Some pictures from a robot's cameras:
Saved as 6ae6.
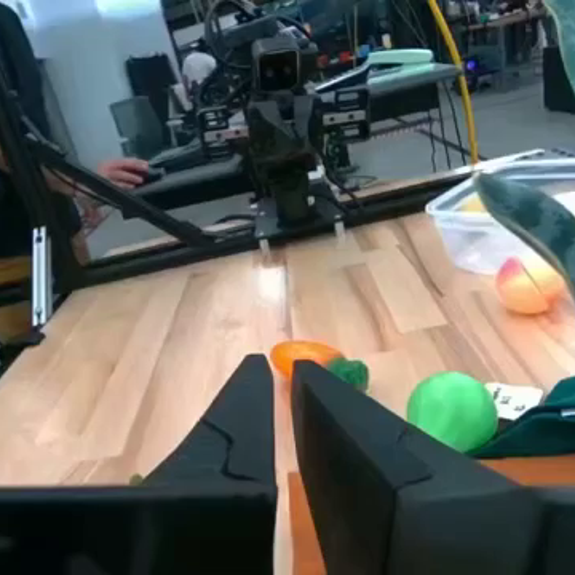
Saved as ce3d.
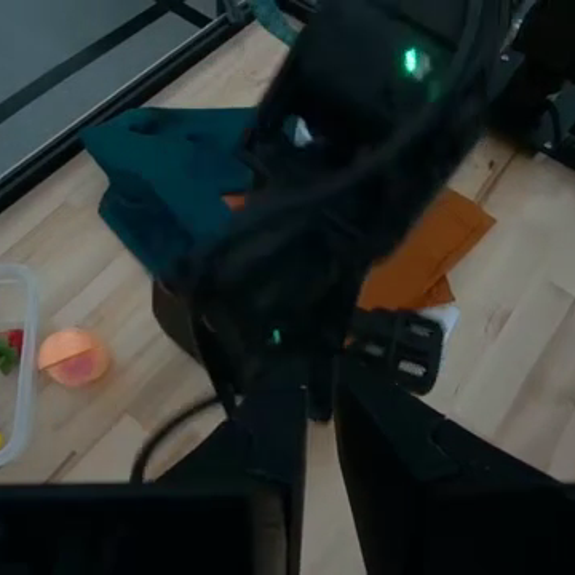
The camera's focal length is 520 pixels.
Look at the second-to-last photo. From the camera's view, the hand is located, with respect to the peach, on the left.
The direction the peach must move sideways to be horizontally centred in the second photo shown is right.
